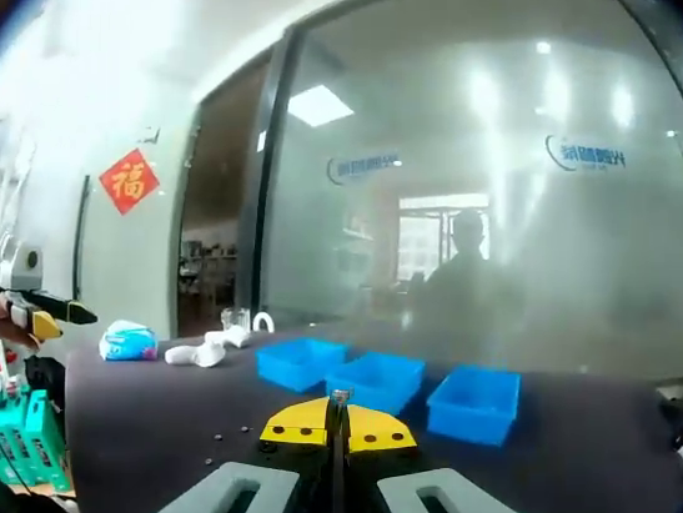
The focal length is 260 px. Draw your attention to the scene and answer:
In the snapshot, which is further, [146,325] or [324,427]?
[146,325]

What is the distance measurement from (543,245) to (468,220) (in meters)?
0.191

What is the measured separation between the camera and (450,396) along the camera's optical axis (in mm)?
348

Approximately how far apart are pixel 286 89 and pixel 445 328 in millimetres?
1119

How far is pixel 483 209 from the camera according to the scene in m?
0.550

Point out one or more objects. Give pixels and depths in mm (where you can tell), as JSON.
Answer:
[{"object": "green crate", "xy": [8, 451]}, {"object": "red diamond-shaped paper sign", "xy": [130, 180], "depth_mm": 1231}]

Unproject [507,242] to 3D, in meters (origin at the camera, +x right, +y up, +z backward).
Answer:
(0.373, 0.038, -0.514)

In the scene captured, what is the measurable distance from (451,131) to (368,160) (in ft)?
0.827

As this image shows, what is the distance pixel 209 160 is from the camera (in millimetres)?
1411

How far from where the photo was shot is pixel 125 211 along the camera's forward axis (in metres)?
1.223

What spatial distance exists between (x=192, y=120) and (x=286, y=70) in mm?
986

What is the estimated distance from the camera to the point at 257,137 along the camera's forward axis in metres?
0.979

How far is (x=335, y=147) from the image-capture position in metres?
0.810

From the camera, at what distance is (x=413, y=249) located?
643 mm

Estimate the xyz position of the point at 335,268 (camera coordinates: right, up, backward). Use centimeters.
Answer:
(-1.8, -3.6, -77.3)

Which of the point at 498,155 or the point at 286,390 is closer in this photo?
the point at 286,390

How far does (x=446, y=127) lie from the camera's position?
0.609m

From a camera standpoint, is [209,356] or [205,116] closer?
[209,356]
